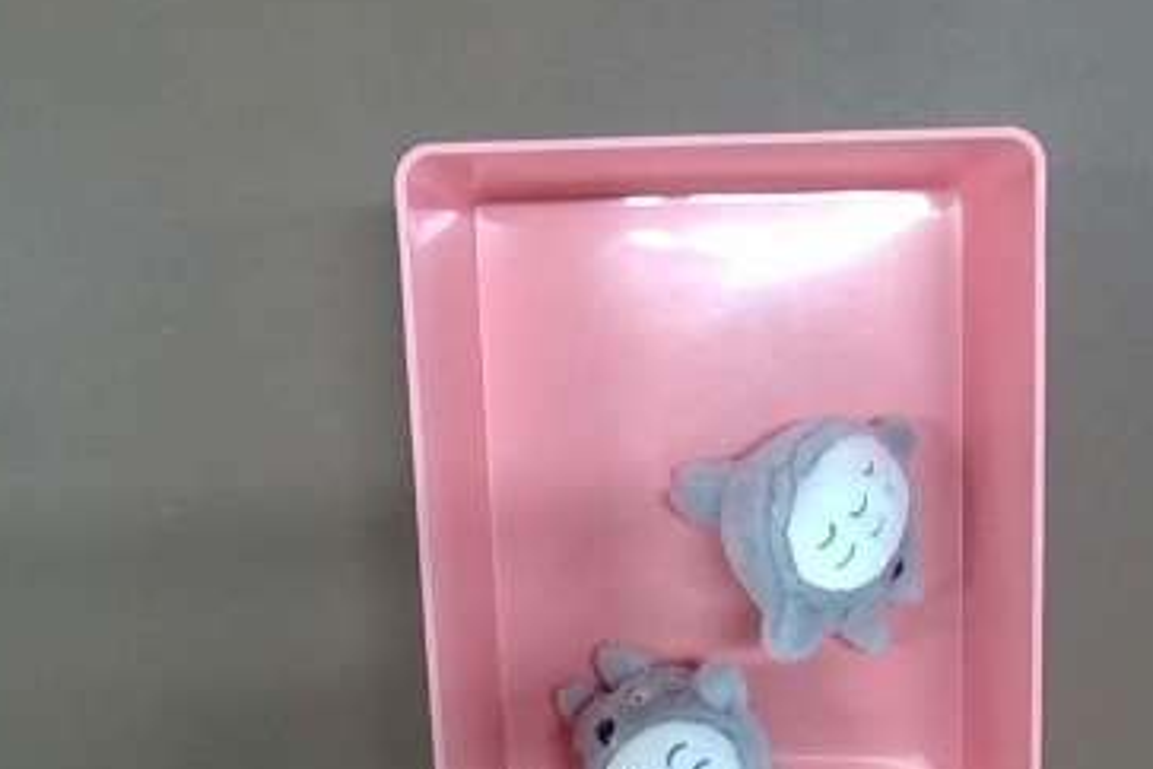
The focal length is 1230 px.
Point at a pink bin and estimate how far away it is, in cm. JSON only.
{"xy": [627, 309], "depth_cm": 55.6}
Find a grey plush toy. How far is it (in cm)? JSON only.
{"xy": [668, 738], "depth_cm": 52.0}
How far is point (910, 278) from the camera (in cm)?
55.6
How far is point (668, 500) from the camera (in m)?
0.570
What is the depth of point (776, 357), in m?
0.560
